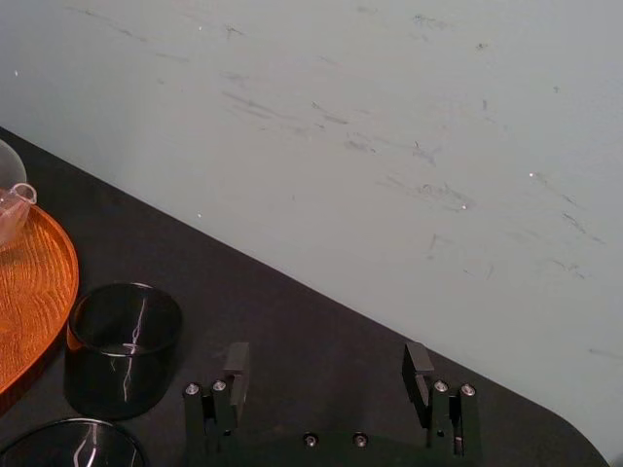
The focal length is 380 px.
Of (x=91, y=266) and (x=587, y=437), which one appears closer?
(x=91, y=266)

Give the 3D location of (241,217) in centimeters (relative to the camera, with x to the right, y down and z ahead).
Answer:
(-8.3, -2.5, 44.4)

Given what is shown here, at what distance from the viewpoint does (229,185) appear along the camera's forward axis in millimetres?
436

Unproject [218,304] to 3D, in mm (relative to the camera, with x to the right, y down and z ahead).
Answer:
(-90, 61, 361)

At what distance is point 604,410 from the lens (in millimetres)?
392

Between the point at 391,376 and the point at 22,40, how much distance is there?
0.572 meters

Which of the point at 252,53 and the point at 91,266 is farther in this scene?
the point at 252,53

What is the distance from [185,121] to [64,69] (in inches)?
6.78

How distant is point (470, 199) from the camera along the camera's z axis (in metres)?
0.363

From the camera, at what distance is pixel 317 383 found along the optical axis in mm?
320

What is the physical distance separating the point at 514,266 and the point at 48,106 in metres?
0.575

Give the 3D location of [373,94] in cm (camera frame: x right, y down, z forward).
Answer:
(5.6, -13.6, 35.8)

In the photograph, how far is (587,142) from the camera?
1.046ft

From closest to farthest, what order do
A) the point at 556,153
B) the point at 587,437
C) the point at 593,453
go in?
the point at 556,153
the point at 593,453
the point at 587,437

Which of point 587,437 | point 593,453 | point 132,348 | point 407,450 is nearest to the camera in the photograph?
point 407,450

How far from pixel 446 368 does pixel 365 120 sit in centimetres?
26.6

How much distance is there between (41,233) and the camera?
1.157 feet

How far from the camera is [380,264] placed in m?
0.412

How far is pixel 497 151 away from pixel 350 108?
0.460 ft

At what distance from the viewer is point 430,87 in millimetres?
341

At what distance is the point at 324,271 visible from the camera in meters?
0.434

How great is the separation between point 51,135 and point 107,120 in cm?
9.8
